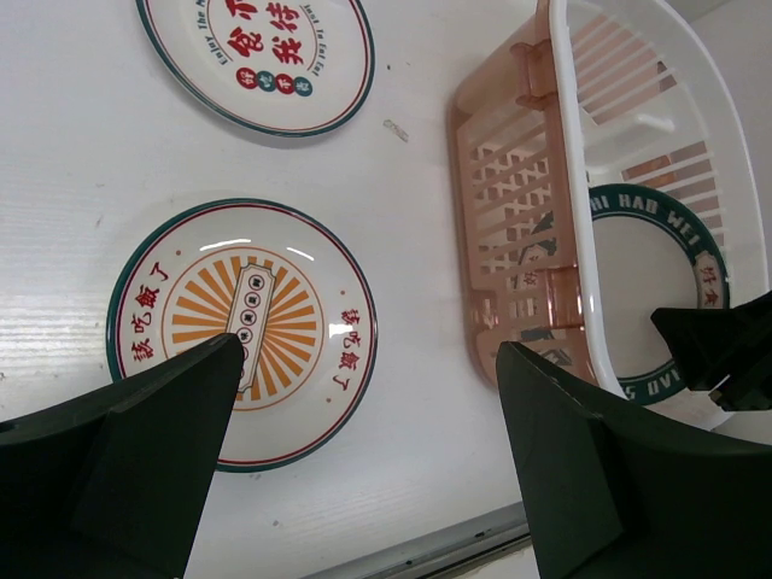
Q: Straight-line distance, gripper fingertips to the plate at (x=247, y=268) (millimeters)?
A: 240
